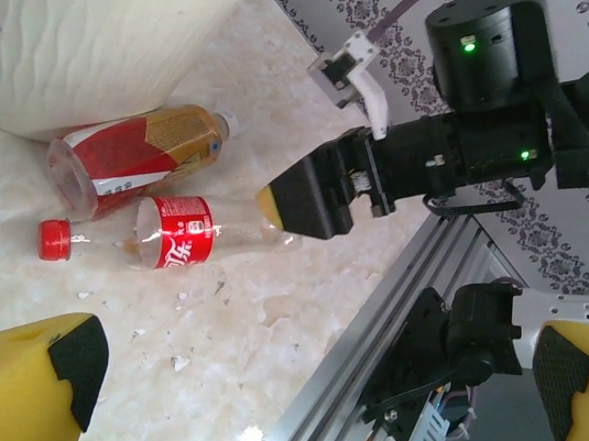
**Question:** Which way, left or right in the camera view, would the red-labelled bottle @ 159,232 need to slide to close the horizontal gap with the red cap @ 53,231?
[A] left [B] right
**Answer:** [A] left

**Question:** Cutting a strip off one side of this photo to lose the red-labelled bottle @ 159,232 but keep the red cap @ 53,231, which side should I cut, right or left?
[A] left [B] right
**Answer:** [B] right

